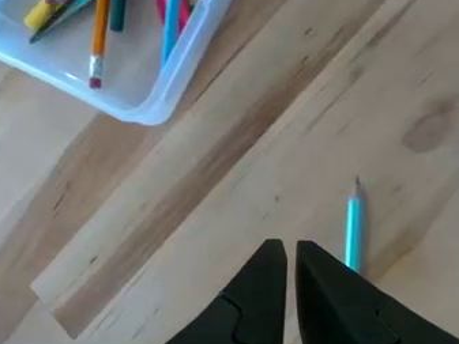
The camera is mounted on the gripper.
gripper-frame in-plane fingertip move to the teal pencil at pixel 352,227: 3.9 centimetres to the right, then 4.2 centimetres down
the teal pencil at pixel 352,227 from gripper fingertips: 12.5 centimetres
